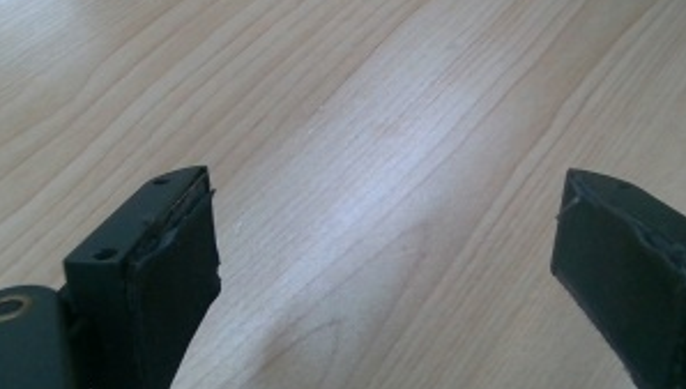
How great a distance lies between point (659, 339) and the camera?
0.08 meters

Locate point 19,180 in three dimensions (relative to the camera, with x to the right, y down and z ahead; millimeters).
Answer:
(-104, -4, 162)

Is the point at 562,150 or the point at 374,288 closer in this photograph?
the point at 374,288

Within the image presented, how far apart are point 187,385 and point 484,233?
9.6cm

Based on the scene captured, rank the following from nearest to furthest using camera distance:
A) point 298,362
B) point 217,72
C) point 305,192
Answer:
point 298,362 → point 305,192 → point 217,72

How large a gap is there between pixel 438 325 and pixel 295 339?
0.04 metres

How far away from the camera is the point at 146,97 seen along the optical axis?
177 millimetres

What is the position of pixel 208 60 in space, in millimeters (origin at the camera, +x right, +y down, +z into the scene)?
(-49, -48, 184)

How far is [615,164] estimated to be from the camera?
162 mm

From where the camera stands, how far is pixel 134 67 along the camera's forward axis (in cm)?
18.3

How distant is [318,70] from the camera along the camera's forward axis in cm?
18.1

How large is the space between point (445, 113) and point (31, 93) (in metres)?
0.14

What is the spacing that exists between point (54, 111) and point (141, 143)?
0.04 m

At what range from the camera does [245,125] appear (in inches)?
6.73

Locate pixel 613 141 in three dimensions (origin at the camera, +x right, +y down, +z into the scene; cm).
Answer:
(9.1, -1.8, 16.6)

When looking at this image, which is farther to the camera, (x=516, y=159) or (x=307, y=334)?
(x=516, y=159)

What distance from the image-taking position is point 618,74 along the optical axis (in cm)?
17.9

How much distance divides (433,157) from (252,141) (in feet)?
0.20

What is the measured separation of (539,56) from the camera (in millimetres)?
183

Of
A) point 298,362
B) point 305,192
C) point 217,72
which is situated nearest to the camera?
point 298,362

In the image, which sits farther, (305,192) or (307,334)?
(305,192)

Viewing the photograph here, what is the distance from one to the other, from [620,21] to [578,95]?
0.138 ft

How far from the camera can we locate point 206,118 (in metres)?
0.17
